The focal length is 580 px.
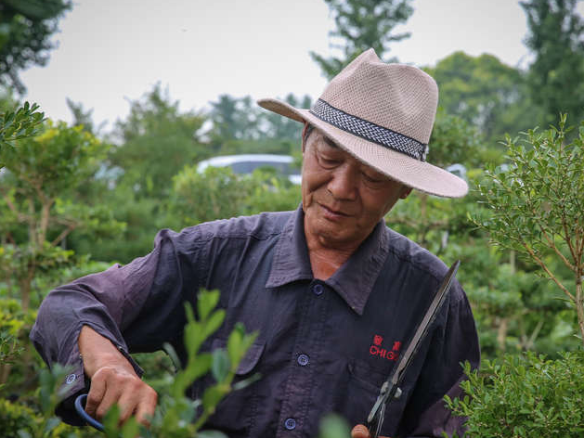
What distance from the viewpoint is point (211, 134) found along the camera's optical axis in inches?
929

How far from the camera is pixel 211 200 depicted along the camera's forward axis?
8.26m

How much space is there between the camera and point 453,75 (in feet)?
169

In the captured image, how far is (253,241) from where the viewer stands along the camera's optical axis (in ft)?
8.08

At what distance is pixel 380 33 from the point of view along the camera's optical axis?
20202mm

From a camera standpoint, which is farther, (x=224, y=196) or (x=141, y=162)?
(x=141, y=162)

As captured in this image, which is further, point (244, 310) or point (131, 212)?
point (131, 212)

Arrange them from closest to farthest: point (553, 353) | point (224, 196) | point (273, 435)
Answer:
point (273, 435) < point (553, 353) < point (224, 196)

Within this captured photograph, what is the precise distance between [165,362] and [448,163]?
11.6 feet

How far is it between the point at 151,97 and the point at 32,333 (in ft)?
66.4

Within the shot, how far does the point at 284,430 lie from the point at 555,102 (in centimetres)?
2202

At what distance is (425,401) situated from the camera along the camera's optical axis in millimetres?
2253

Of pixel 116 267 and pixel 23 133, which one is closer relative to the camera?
pixel 23 133

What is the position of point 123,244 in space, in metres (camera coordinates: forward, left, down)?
(12.68, 3.62, 0.55)

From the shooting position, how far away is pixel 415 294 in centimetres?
234

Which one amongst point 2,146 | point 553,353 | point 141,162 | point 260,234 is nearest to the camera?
point 2,146

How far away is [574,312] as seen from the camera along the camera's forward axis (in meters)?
2.71

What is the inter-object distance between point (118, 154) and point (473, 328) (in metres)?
18.9

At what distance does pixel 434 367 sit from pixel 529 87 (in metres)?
22.8

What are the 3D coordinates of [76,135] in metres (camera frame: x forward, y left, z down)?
(5.27, 1.92, -0.74)

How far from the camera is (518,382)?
177cm

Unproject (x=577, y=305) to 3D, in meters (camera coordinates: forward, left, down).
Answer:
(2.05, -1.02, 0.31)

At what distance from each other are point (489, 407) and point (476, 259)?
4287mm
